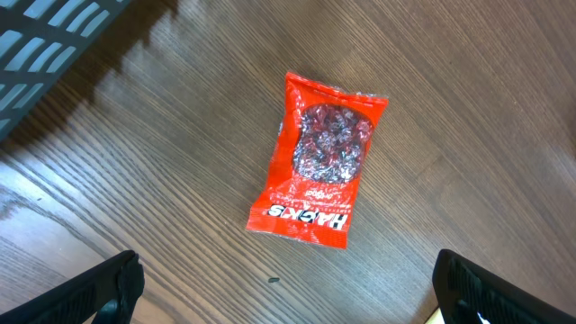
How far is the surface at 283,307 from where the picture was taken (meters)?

0.344 m.

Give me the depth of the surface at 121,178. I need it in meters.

0.283 m.

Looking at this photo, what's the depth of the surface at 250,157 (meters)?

0.303 m.

